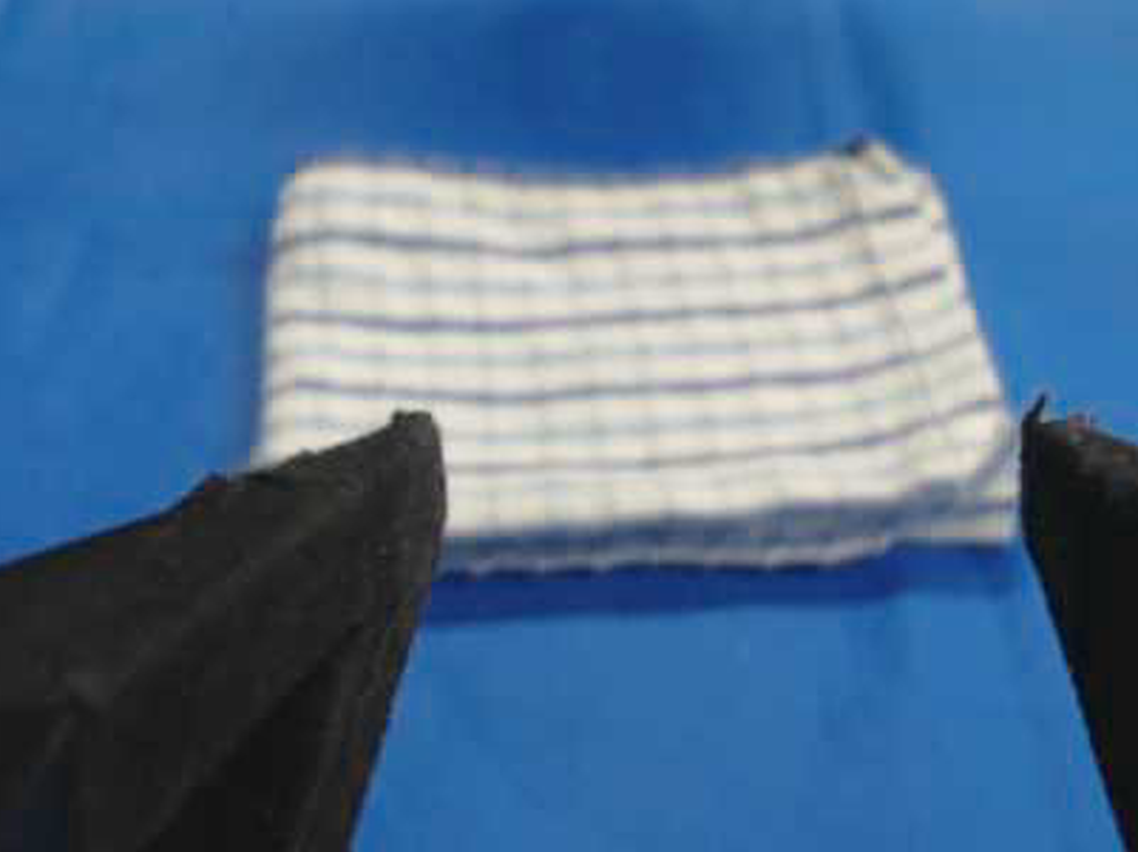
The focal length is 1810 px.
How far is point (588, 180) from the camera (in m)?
0.52
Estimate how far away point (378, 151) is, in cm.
53.5
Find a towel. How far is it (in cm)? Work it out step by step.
Pixel: (699, 370)
Edge pixels: (265, 374), (985, 347)
Span in the image = sqrt((985 - 265)**2 + (374 - 347)**2) = 721 px
True span ~ 18.1 cm
Depth = focal length * true span / span in the image = 1810 * 18.1 / 721 = 45.4 cm
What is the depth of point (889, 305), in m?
0.48
